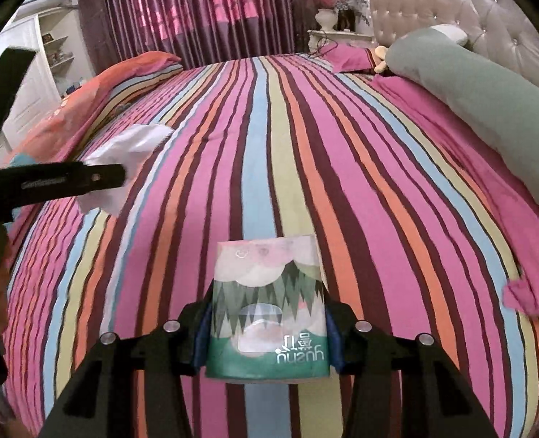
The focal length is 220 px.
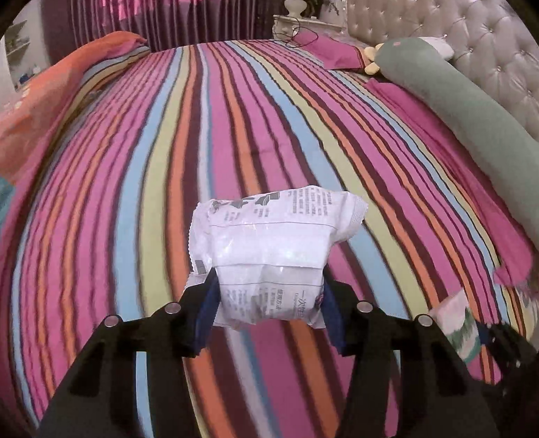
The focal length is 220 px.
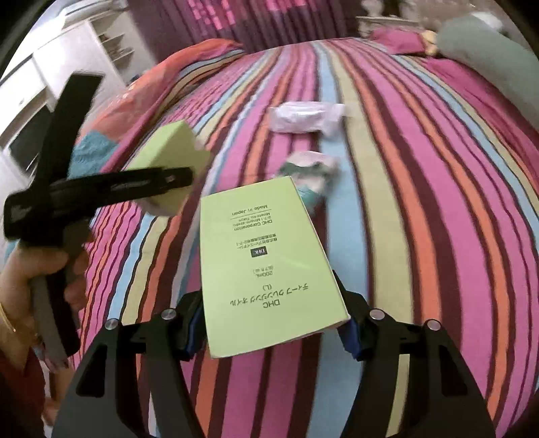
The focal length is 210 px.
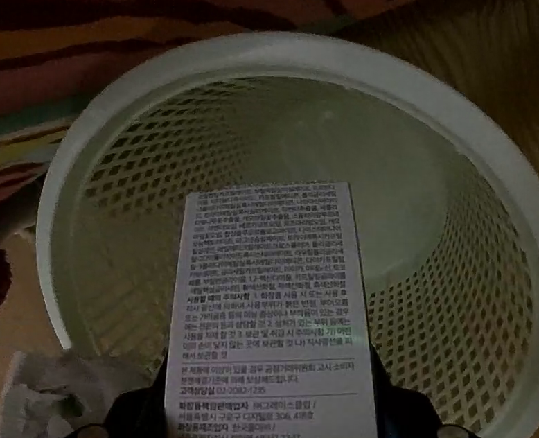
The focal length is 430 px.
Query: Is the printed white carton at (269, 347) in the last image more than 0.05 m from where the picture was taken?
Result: yep
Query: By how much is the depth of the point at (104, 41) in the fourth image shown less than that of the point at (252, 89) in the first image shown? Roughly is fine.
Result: 0.42 m
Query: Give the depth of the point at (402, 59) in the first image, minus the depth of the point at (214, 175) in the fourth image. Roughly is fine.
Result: 0.06 m
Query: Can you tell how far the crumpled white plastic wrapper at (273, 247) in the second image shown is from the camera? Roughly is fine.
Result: ~0.10 m
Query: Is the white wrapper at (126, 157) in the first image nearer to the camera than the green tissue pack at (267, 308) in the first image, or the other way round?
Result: the green tissue pack
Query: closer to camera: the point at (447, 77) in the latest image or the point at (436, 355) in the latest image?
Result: the point at (436, 355) in the latest image
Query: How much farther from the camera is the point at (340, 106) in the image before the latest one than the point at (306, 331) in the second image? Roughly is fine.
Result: 0.07 m
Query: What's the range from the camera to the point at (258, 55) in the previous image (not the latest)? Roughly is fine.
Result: ~0.89 m
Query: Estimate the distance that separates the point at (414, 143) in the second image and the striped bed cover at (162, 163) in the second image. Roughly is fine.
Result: ~0.51 m
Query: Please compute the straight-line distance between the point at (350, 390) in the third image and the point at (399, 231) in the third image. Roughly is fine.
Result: ~0.14 m
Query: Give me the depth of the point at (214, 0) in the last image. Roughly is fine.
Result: ~0.12 m
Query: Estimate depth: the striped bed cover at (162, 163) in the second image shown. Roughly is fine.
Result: ~0.29 m
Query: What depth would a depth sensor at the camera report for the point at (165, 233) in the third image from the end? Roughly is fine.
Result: ~0.23 m
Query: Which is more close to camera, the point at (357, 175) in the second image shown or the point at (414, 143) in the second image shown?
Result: the point at (357, 175) in the second image shown
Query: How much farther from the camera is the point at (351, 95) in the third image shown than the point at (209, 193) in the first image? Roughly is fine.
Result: 0.05 m
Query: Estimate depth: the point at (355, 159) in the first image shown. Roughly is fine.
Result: ~0.28 m
